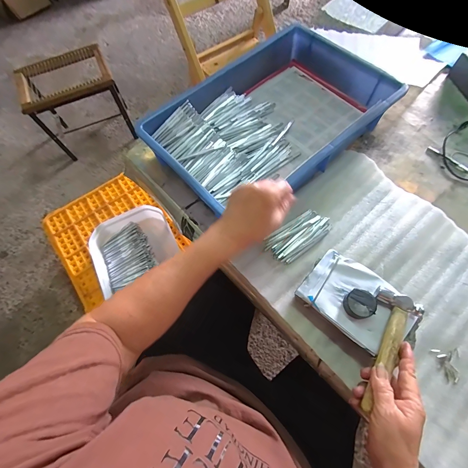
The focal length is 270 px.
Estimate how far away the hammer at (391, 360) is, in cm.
35.7
